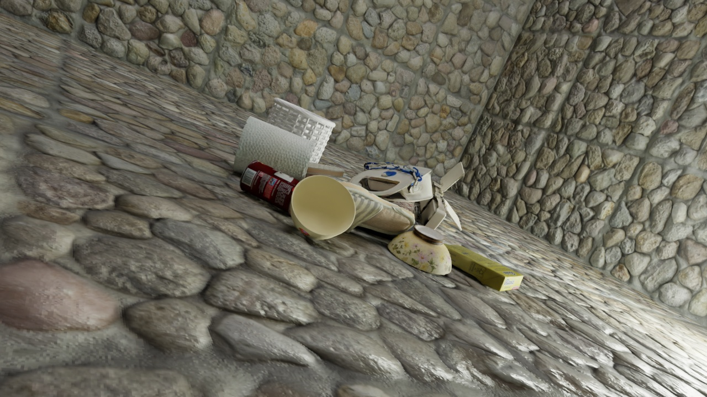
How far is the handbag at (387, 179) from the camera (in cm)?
128.4
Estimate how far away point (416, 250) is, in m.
1.047
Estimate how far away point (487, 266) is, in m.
1.179
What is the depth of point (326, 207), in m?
0.877
